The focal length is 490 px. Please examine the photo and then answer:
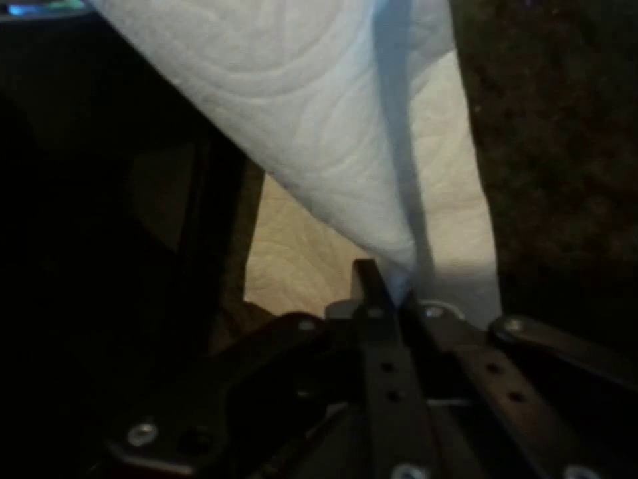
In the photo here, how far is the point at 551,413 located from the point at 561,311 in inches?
3.39

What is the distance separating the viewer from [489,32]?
0.142 meters

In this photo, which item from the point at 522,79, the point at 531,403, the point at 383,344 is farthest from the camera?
the point at 522,79

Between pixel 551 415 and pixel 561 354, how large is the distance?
0.030m

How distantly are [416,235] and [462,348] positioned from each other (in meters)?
0.062

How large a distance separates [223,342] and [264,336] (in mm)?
131

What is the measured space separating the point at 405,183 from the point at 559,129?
0.150 ft

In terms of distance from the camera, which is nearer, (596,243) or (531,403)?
(531,403)

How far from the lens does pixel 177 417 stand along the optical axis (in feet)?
0.288

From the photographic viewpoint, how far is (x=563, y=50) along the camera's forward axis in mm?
137

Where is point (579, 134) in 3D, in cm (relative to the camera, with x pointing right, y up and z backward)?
(7.3, 2.9, -14.3)

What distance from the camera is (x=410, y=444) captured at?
0.075m

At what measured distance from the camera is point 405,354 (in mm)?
104

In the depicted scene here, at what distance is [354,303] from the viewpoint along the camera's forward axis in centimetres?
14.8

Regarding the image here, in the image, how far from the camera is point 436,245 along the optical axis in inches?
6.45

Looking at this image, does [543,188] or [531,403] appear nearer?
[531,403]

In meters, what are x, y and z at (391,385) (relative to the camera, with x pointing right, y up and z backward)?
(0.014, -0.028, -0.093)

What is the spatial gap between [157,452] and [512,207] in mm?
126

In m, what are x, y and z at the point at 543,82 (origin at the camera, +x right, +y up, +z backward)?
(0.063, 0.044, -0.141)

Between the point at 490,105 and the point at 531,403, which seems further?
the point at 490,105

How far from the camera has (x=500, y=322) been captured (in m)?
0.125

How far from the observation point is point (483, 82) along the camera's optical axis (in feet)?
0.485

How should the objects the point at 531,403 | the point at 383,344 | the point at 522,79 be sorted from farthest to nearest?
the point at 522,79
the point at 383,344
the point at 531,403
